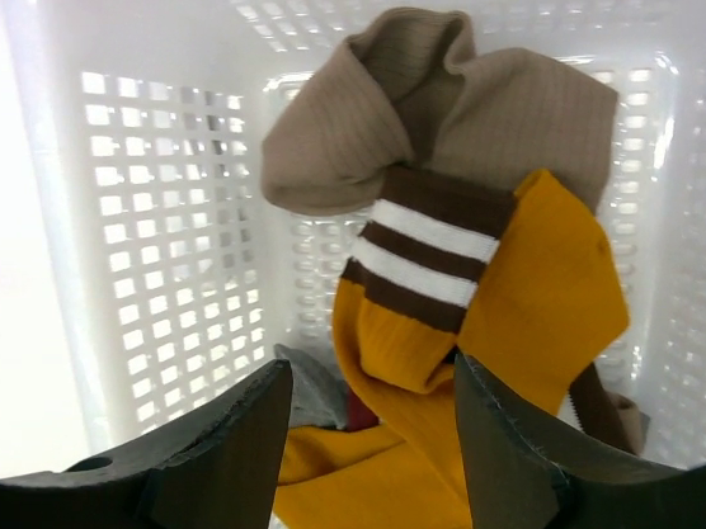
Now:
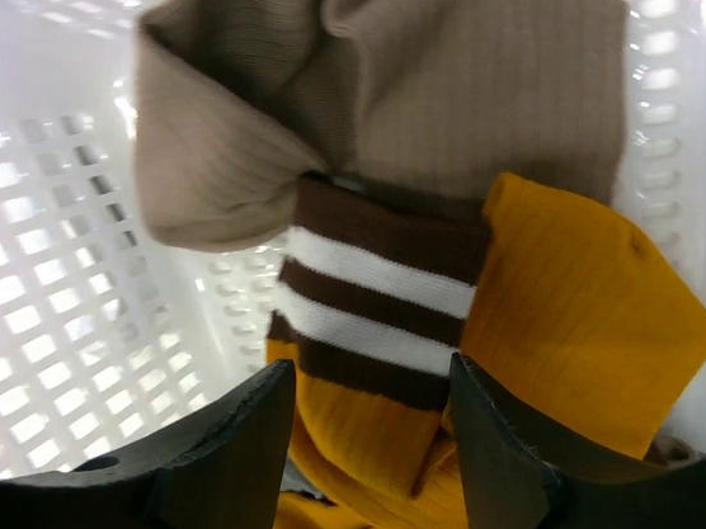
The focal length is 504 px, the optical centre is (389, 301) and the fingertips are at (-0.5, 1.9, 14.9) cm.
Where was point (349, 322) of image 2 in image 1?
[404, 265]
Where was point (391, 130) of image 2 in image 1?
[461, 142]
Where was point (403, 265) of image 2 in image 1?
[448, 224]
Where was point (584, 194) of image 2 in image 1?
[580, 198]
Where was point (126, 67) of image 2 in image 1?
[283, 72]
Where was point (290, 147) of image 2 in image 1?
[401, 138]
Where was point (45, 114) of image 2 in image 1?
[198, 85]
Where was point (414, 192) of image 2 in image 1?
[468, 184]
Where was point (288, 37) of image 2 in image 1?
[411, 71]
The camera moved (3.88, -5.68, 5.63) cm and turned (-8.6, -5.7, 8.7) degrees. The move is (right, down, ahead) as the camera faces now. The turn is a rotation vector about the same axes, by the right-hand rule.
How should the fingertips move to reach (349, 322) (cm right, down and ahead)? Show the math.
Same point in image 1: (404, 265)
Lens distortion: small
Without the rotation = (404, 265) rotated by (8.6, 5.7, -8.7) degrees = (444, 181)
Parallax in y = 181 − 322 = -141 px
Pixels from centre = 181 − 301 = -120 px
Depth = (focal length × move down − pixels from centre × move ahead) ÷ parallax = (504 × (-5.68) − (-120) × 5.63) ÷ (-141) = (-2862.72 − (-675.6)) ÷ (-141) = -2187.12 ÷ (-141) = 15.5 cm
Right of the camera = (x − centre x) × depth ÷ focal length = (349 − 389) × 15.5 ÷ 504 = -1.2 cm
Down from the camera = (y − centre y) × depth ÷ focal length = (322 − 301) × 15.5 ÷ 504 = 0.6 cm
Offset = (right, down, depth) − fingertips = (-1.2, 0.6, 15.5) − (-0.5, 1.9, 14.9) = (-0.7, -1.3, 0.6) cm
Between the fingers? maybe
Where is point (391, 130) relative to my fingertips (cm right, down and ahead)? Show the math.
Same point in image 1: (461, 142)
Lens distortion: small
Without the rotation = (461, 142) rotated by (8.6, 5.7, -8.7) degrees = (486, 36)
Parallax in x = 486 − 391 = 95 px
Pixels from centre = 486 − 389 = 97 px
Depth = (focal length × move right − pixels from centre × move ahead) ÷ parallax = (504 × 3.88 − 97 × 5.63) ÷ 95 = (1955.52 − 546.11) ÷ 95 = 1409.41 ÷ 95 = 14.8 cm
Right of the camera = (x − centre x) × depth ÷ focal length = (391 − 389) × 14.8 ÷ 504 = 0.1 cm
Down from the camera = (y − centre y) × depth ÷ focal length = (130 − 301) × 14.8 ÷ 504 = -5.0 cm
Offset = (right, down, depth) − fingertips = (0.1, -5.0, 14.8) − (-0.5, 1.9, 14.9) = (0.6, -6.9, -0.1) cm
Between the fingers? no
